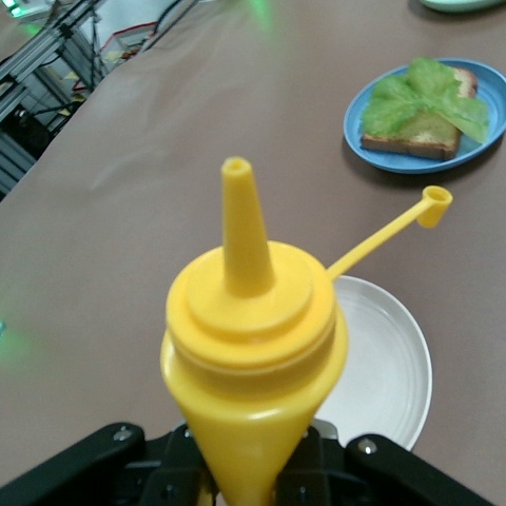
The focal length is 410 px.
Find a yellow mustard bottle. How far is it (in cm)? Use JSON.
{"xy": [254, 347], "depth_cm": 8.3}
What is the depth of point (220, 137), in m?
0.64
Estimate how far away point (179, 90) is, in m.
0.77
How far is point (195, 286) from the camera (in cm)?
9.0
